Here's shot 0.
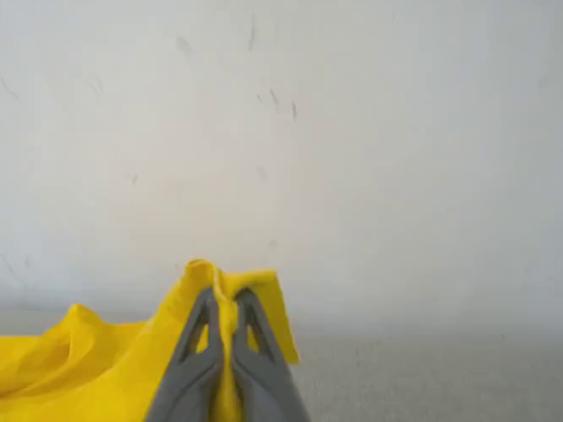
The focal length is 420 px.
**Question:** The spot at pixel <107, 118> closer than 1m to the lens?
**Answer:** yes

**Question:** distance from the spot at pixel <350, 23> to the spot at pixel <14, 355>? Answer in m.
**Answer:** I'd say 0.412m.

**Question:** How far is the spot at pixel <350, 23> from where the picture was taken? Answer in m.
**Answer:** Somewhere near 0.354m.

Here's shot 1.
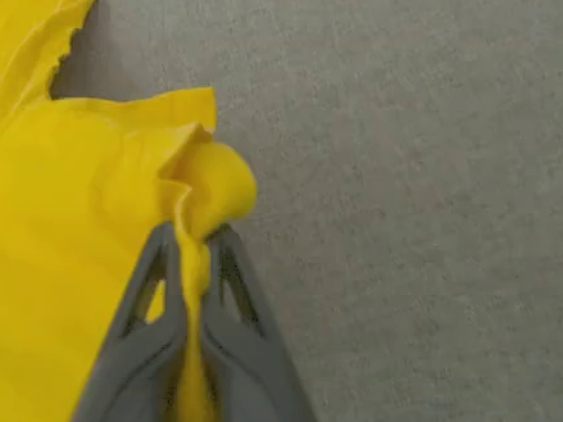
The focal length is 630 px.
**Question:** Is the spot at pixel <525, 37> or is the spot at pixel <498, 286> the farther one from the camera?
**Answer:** Farther: the spot at pixel <525, 37>

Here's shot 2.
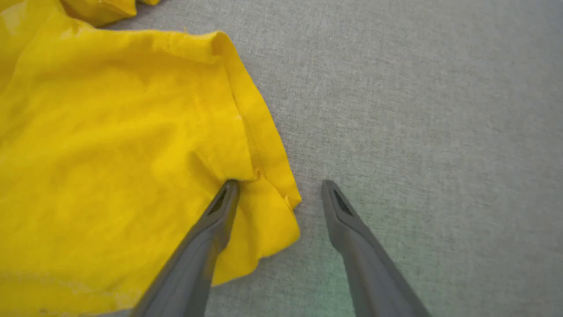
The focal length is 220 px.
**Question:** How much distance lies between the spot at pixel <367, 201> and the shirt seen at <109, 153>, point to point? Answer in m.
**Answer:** The distance is about 0.116m.

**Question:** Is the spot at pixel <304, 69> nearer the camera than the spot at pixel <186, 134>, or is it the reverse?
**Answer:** Pretty sure it's the spot at pixel <186, 134>.

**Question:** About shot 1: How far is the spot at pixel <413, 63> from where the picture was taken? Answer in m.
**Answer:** Roughly 0.229m from the viewpoint.

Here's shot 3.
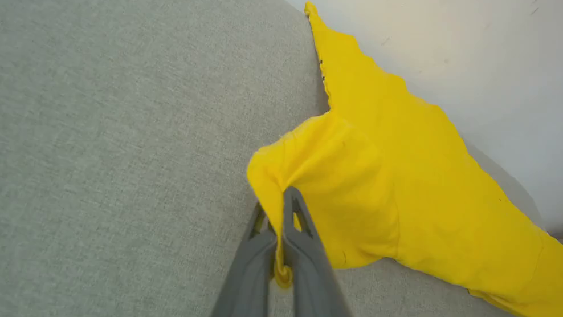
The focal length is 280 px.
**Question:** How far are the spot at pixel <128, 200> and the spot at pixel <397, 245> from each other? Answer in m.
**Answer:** Approximately 0.201m.

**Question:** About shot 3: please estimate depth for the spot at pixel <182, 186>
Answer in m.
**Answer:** The spot at pixel <182, 186> sits about 0.192m away.

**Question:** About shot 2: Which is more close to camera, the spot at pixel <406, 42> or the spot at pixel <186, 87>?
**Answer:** It looks like the spot at pixel <186, 87> is nearer.

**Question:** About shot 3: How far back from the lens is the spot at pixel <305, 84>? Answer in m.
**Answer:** 0.302m, roughly.

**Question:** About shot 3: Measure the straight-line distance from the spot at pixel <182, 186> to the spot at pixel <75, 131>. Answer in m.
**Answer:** roughly 0.072m

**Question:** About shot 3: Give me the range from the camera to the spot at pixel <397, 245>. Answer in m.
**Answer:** Its depth is about 0.230m.

